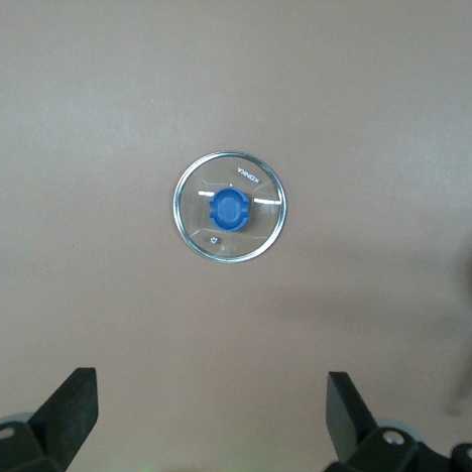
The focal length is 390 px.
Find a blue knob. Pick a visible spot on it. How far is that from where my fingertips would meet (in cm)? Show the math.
Where the fingertips would meet: at (212, 394), depth ≈ 16.4 cm
Blue knob: at (228, 204), depth ≈ 54.9 cm
Ahead = object depth − fingertip depth = 54.9 − 16.4 = 38.5 cm
Right of the fingertips ≈ -0.2 cm
Down from the fingertips ≈ -12.1 cm
Total distance = √(ahead² + right² + down²) = √(38.5² + (-0.2)² + (-12.1)²) = 40.4 cm
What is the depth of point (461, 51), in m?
0.568
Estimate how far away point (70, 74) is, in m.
0.579
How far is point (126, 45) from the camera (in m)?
0.572
